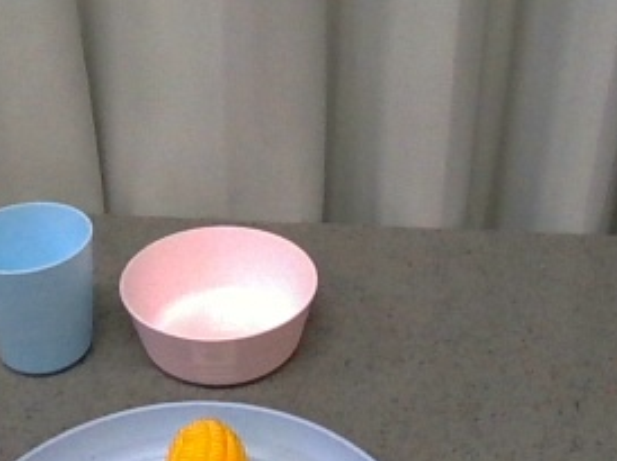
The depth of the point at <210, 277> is 607 mm.
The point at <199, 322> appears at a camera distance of 586 mm.
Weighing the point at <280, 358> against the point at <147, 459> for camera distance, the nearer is the point at <147, 459>.
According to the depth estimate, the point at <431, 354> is 565 mm from the camera.
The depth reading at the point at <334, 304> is 610 mm.
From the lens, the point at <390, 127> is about 673 mm away.
